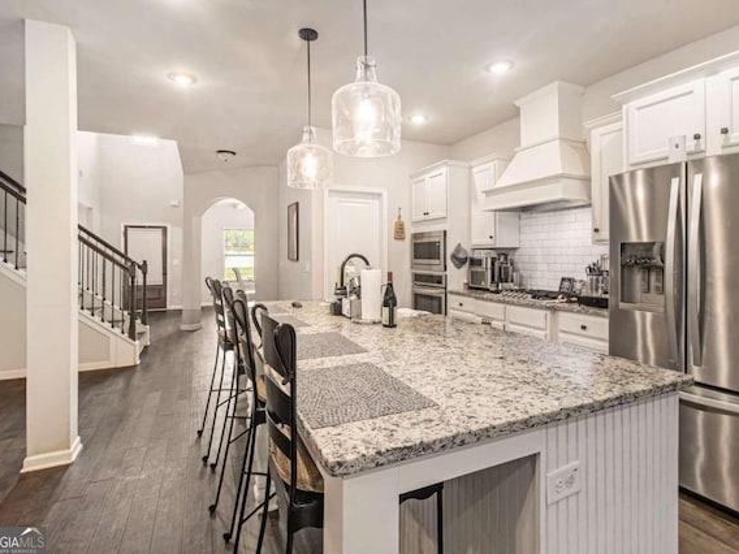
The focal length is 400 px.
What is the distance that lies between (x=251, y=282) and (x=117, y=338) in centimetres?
748

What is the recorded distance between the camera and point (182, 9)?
2.37 m

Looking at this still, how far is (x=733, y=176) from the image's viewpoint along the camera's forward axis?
6.34 feet

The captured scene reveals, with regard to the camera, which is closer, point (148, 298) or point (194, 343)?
point (194, 343)

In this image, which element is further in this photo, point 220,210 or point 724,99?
point 220,210

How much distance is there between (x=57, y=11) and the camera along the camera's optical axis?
95.3 inches

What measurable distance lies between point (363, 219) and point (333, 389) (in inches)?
147

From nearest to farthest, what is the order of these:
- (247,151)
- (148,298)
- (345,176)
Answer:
(345,176)
(247,151)
(148,298)

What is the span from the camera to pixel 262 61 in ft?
9.84

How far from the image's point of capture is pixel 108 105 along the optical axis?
395cm

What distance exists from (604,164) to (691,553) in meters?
2.49

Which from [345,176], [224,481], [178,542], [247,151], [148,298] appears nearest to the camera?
[178,542]

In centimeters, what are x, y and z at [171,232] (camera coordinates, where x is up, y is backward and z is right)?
(108, -977, -476)

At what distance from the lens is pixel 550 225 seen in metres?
3.82

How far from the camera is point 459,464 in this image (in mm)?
937

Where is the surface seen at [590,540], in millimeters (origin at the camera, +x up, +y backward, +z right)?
(-758, -1133, 636)

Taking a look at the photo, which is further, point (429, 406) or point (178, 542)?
point (178, 542)

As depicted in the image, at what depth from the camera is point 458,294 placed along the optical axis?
4.25 meters

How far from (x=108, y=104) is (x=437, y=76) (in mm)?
3130

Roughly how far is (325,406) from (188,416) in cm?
278

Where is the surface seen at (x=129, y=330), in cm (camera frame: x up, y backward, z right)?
(-67, -503, -295)

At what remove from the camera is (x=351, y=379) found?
132cm

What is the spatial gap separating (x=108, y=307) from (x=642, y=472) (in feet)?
20.9
